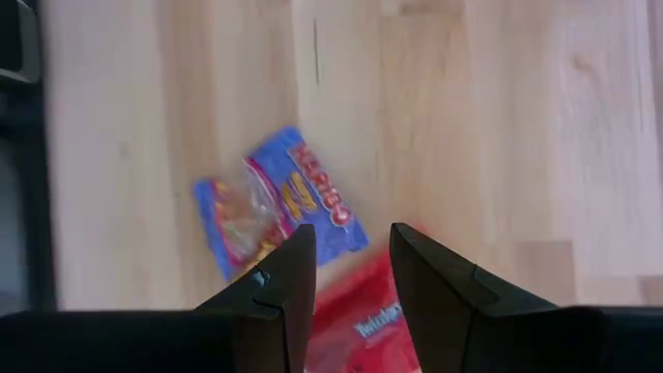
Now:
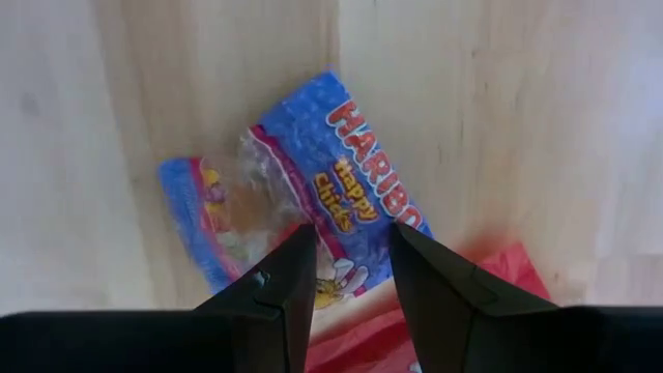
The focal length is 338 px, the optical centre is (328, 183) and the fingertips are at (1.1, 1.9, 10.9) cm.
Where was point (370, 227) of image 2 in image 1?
[314, 216]
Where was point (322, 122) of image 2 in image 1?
[286, 155]
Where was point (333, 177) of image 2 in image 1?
[291, 186]
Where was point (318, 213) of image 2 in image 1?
[284, 207]
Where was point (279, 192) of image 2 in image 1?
[261, 196]
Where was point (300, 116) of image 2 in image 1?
[273, 149]
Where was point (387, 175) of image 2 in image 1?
[326, 185]
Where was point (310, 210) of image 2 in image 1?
[279, 205]
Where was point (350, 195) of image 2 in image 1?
[301, 196]
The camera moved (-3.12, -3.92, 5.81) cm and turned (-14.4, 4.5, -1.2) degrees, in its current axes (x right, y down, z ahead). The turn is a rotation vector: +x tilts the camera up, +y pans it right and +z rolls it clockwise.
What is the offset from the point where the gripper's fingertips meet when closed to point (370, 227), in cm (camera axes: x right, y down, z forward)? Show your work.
In image 1: (314, 216)
Lens distortion: small
With the camera's turn undone = (314, 216) rotated by (14.4, -4.5, 1.2) degrees = (287, 130)
Disparity in y = 130 − 227 = -97 px
Pixels from centre = 130 − 183 = -53 px
Depth = (focal length × move down − pixels from centre × move ahead) / disparity = (338 × (-3.92) − (-53) × 5.81) / (-97) = (-1324.96 − (-307.93)) / (-97) = -1017.03 / (-97) = 10.5 cm
Right of the camera = (x − centre x) × depth / focal length = (370 − 328) × 10.5 / 338 = 1.3 cm
Down from the camera = (y − centre y) × depth / focal length = (227 − 183) × 10.5 / 338 = 1.4 cm
From the fingertips = (right, down, depth) − fingertips = (1.3, 1.4, 10.5) − (1.1, 1.9, 10.9) = (0.2, -0.5, -0.4) cm
Between the fingers? yes
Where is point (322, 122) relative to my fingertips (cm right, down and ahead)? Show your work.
In image 1: (286, 155)
Lens distortion: small
With the camera's turn undone = (286, 155) rotated by (14.4, -4.5, 1.2) degrees = (257, 63)
Disparity in x = 257 − 322 = -65 px
Pixels from centre = 257 − 328 = -71 px
Depth = (focal length × move right − pixels from centre × move ahead) / disparity = (338 × (-3.12) − (-71) × 5.81) / (-65) = (-1054.56 − (-412.51)) / (-65) = -642.05 / (-65) = 9.9 cm
Right of the camera = (x − centre x) × depth / focal length = (322 − 328) × 9.9 / 338 = -0.2 cm
Down from the camera = (y − centre y) × depth / focal length = (122 − 183) × 9.9 / 338 = -1.8 cm
From the fingertips = (right, down, depth) − fingertips = (-0.2, -1.8, 9.9) − (1.1, 1.9, 10.9) = (-1.3, -3.7, -1.0) cm
Between the fingers? no
